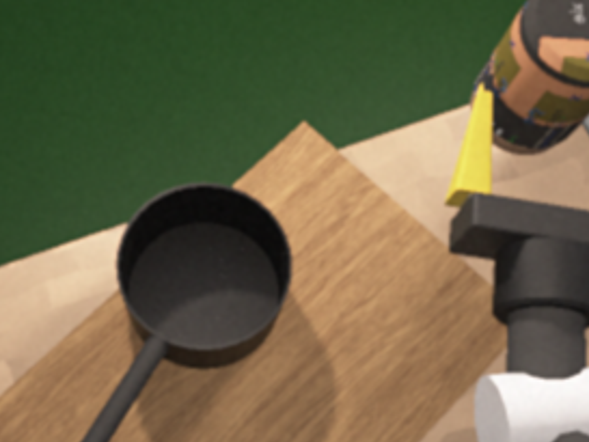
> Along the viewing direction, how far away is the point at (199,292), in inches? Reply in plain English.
35.8 inches, roughly.
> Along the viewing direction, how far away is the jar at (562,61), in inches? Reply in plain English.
24.4 inches, roughly.
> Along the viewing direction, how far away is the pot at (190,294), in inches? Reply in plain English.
35.8 inches, roughly.
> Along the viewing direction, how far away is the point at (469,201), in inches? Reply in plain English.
24.2 inches, roughly.
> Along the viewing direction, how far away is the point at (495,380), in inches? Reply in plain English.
22.4 inches, roughly.
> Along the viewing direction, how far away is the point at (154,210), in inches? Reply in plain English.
34.0 inches, roughly.
